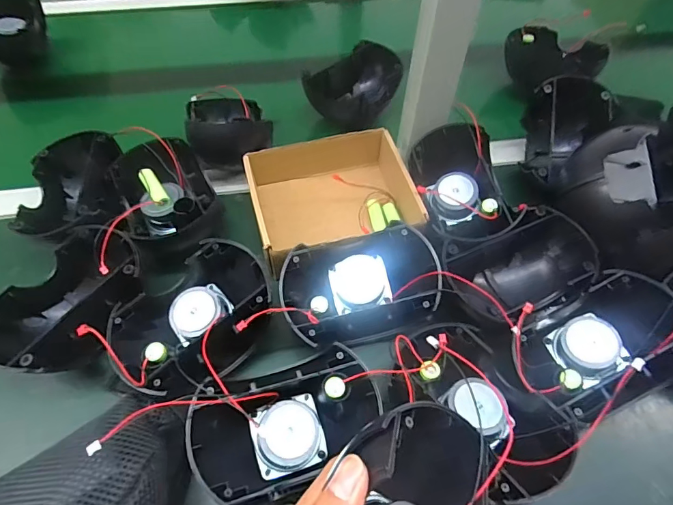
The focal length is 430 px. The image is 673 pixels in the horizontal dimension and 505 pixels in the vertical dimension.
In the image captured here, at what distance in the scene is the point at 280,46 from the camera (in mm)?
879

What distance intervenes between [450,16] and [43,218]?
1.462ft

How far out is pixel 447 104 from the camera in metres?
0.45

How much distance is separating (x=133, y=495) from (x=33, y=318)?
211 millimetres

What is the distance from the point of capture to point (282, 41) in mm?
873

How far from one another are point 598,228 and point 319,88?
353 mm

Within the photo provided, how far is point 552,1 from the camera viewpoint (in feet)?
3.50

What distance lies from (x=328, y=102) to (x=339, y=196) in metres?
0.14

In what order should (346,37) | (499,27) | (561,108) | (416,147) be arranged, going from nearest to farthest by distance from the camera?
1. (416,147)
2. (561,108)
3. (346,37)
4. (499,27)

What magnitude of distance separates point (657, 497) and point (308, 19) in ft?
2.87

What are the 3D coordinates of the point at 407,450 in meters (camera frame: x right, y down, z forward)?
(0.044, 0.123, 0.267)

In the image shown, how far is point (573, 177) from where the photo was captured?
0.44 m

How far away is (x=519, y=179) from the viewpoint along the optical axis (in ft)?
1.63

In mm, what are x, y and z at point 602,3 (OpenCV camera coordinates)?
(626, -586, 1015)

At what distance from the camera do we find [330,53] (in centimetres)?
87.7

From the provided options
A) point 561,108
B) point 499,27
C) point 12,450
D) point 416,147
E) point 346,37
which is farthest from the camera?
point 499,27

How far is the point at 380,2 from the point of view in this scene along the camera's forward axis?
802mm

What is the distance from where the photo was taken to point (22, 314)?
0.38 m

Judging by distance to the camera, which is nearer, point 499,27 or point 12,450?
point 12,450

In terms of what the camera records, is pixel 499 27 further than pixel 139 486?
Yes

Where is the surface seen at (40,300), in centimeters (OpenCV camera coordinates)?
(-26.5, 4.3, 38.7)

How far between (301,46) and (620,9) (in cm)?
75.7
